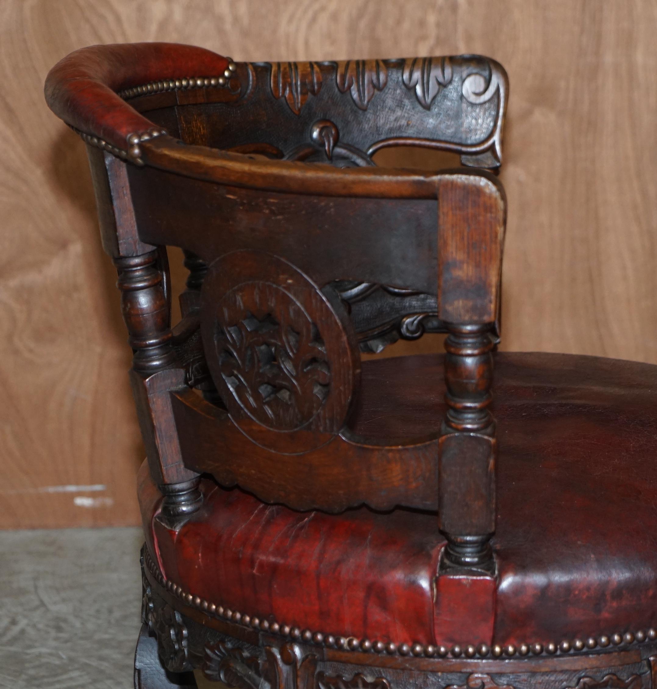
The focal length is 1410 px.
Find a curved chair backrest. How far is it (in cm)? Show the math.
Location: (298, 263)
Edges: (195, 48), (455, 561)
Size in pixels = √((455 - 195)² + (561 - 48)²) = 575 px
Actual size ≈ 48.5 cm
Depth = focal length · actual size / size in pixels = 1410 · 48.5 / 575 = 118.9 cm
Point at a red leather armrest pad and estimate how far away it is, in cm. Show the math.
Location: (113, 74)
Edges: (49, 106), (225, 58)
Size in pixels = √((225 - 49)² + (106 - 58)²) = 182 px
Actual size ≈ 16.4 cm
Depth = focal length · actual size / size in pixels = 1410 · 16.4 / 182 = 127.1 cm
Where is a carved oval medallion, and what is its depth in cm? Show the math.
Location: (275, 344)
Edges: (223, 256), (326, 431)
Size in pixels = √((326 - 223)² + (431 - 256)²) = 203 px
Actual size ≈ 16.9 cm
Depth = focal length · actual size / size in pixels = 1410 · 16.9 / 203 = 117.4 cm
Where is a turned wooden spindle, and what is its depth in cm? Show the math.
Location: (153, 355)
Edges: (136, 256), (182, 517)
Size in pixels = √((182 - 136)² + (517 - 256)²) = 265 px
Actual size ≈ 23.5 cm
Depth = focal length · actual size / size in pixels = 1410 · 23.5 / 265 = 125.0 cm
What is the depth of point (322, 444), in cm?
118.1
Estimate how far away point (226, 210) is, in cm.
114.8
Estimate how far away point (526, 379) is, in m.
1.539
